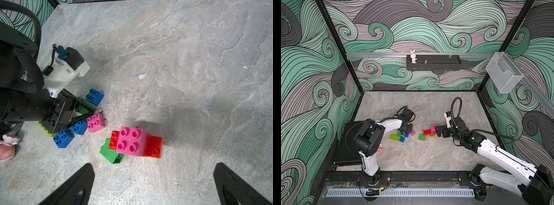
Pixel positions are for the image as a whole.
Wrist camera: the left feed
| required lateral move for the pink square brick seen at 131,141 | Left |
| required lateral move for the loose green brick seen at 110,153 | Left |
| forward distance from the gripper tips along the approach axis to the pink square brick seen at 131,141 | 6 centimeters |
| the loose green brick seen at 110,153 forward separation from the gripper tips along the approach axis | 11 centimeters |
